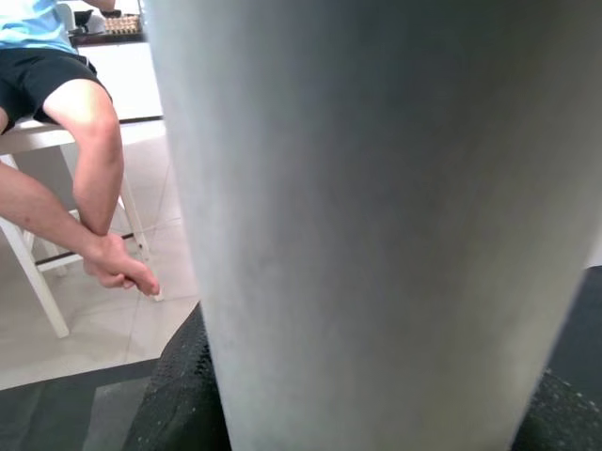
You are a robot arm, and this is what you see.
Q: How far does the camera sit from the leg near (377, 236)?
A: 5.0 cm
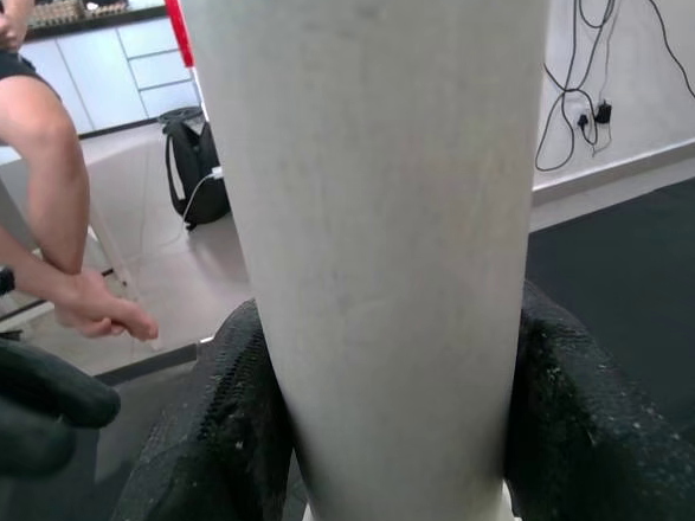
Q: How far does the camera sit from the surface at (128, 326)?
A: 101.7 cm
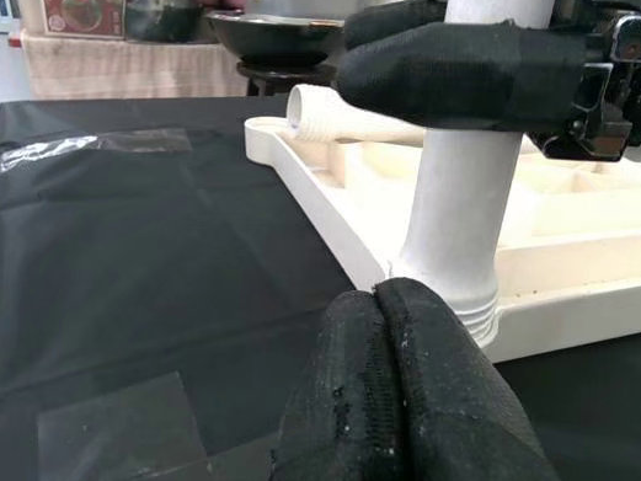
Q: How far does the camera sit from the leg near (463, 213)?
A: 15.6 cm
